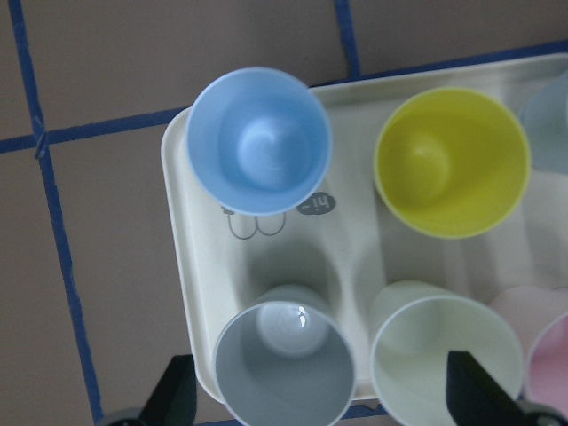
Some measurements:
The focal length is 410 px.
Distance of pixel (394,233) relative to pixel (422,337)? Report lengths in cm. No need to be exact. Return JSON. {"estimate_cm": 7}
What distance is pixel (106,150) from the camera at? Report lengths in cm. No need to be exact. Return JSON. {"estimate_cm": 30}
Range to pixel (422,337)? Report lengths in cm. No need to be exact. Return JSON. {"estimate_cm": 28}
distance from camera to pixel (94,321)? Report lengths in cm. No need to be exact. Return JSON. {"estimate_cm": 31}
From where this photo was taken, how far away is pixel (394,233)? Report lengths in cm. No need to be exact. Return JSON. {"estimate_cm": 29}
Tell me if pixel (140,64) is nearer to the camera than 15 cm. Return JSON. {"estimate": false}
